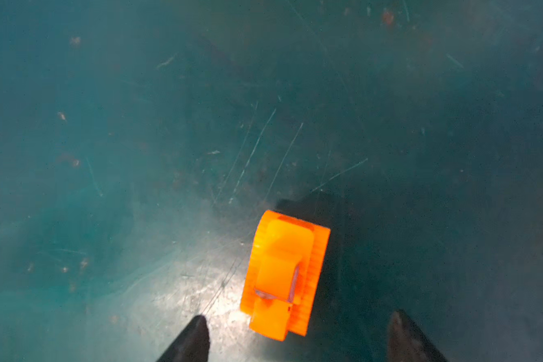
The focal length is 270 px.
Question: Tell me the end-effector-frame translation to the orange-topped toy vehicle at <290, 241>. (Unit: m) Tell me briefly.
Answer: Travel 0.001 m right, 0.020 m up and 0.018 m forward.

